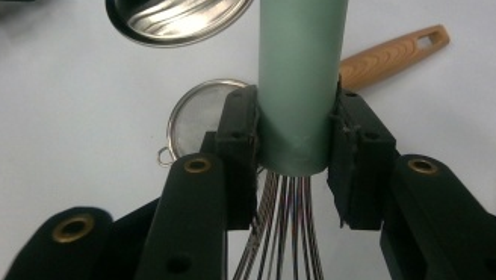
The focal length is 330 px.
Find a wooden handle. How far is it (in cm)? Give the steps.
Location: (393, 55)
Endpoints: (388, 42), (400, 71)
Apparent size = sqrt((400 - 388)^2 + (71 - 42)^2) = 31 px
Actual size ≈ 2.2 cm
Depth = focal length * actual size / apparent size = 330 * 2.2 / 31 = 23.4 cm
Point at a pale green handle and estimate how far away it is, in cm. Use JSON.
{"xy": [304, 32], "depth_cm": 8.0}
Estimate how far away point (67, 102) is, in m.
0.265
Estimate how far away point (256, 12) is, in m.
0.276
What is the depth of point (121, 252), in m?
0.061
